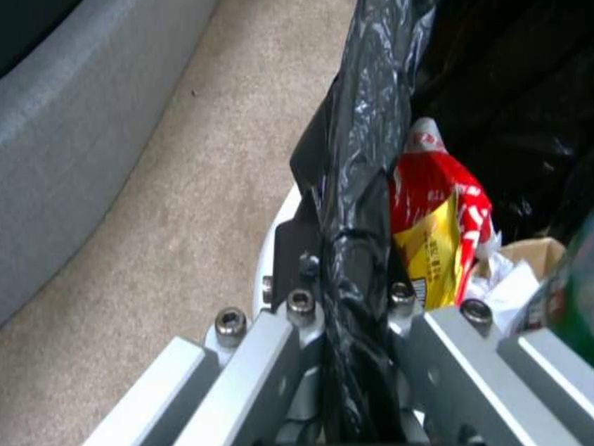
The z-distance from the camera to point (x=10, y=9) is 29 cm.
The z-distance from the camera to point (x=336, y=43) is 66 cm.
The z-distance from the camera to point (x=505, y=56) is 23 cm.
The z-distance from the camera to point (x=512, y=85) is 24 cm.
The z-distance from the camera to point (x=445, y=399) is 9 cm.
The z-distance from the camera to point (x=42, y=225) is 35 cm.
